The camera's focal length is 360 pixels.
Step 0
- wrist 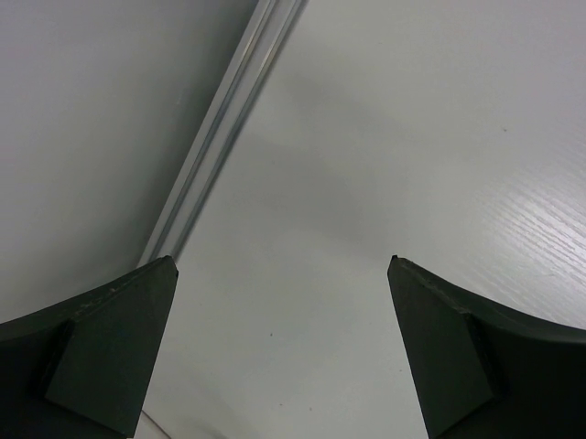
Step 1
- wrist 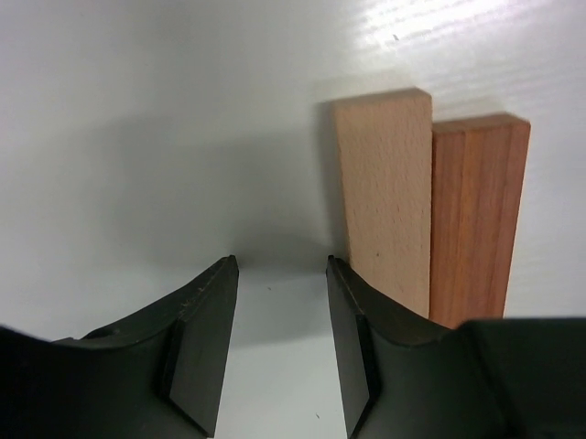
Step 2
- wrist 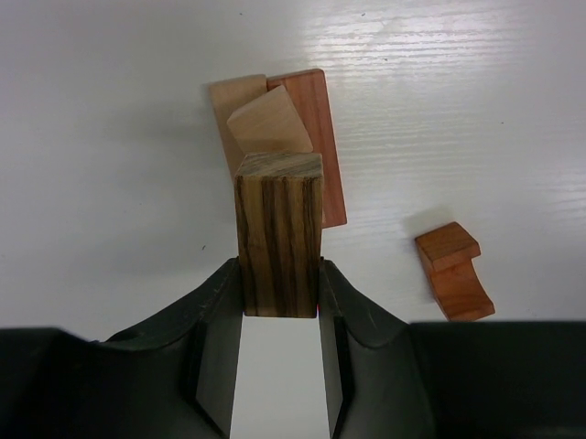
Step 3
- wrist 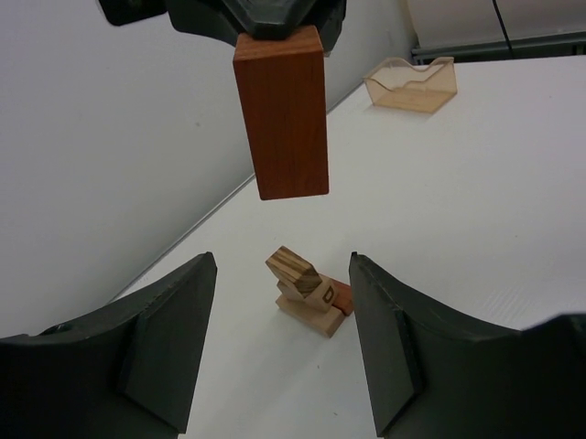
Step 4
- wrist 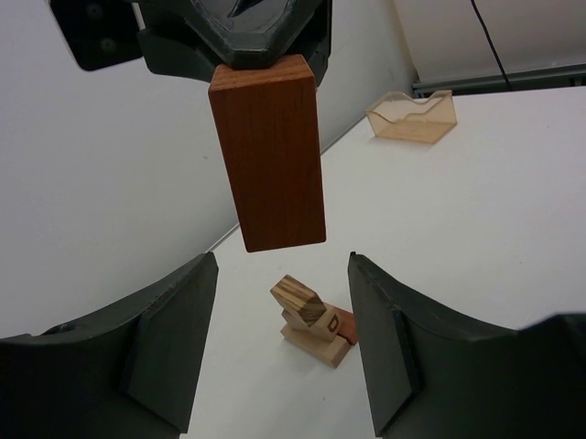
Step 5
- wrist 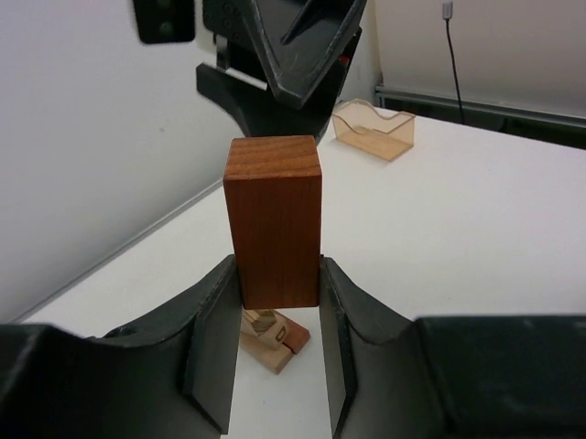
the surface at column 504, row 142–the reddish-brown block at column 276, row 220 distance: 68 centimeters
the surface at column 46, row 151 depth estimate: 58 centimeters
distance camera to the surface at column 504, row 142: 65 centimeters
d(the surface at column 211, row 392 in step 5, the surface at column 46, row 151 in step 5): 64 centimeters
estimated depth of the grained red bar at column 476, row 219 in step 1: 12 centimeters
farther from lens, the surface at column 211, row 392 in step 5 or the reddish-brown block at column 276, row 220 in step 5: the reddish-brown block at column 276, row 220 in step 5
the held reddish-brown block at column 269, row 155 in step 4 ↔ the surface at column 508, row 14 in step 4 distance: 92 centimeters
